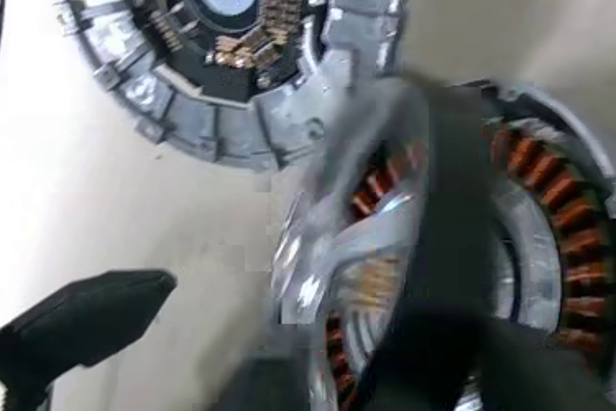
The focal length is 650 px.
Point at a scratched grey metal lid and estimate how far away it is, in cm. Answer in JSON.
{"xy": [230, 7], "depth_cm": 14.5}
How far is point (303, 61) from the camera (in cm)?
14.6
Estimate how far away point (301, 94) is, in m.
0.15
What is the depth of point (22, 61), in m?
0.52
